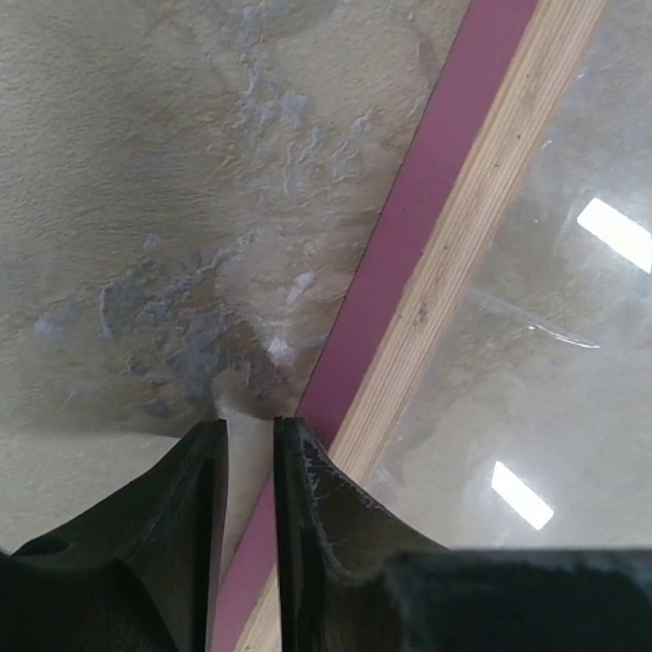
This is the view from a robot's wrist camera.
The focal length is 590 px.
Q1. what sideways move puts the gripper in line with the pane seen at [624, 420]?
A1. 13.3 cm right

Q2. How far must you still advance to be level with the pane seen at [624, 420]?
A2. ~3.8 cm

